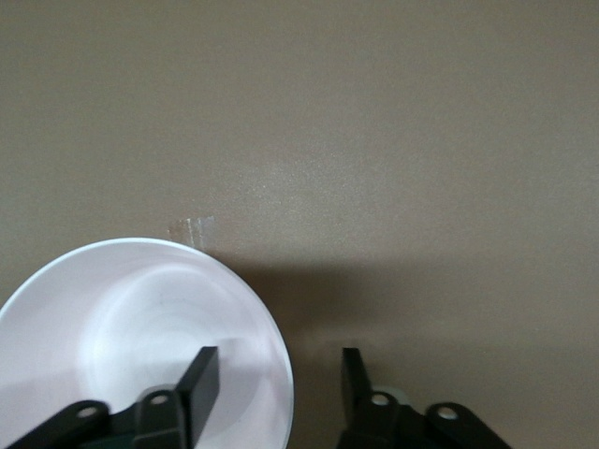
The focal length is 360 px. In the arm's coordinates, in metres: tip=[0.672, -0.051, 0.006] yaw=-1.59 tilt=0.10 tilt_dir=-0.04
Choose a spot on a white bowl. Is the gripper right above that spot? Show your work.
White bowl: at (110, 322)
Where the gripper would land: (279, 365)
Gap right in the image ≈ -0.083 m
Gap up in the image ≈ 0.018 m
Image right, in the arm's axes = (cos(yaw), sin(yaw)) = (cos(-1.59), sin(-1.59)) = (-0.019, -1.000)
Image up, in the arm's axes = (-sin(yaw), cos(yaw)) = (1.000, -0.019)
Move = gap right × image right + gap up × image up = -0.083 × (-0.019, -1.000) + 0.018 × (1.000, -0.019) = (0.020, 0.083) m
Goal = tip + move = (0.672, -0.051) + (0.020, 0.083) = (0.692, 0.032) m
Distance to move = √(0.020² + 0.083²) = 0.085 m
Lined up (within 0.02 m)? 0.085 ≥ 0.02, so no
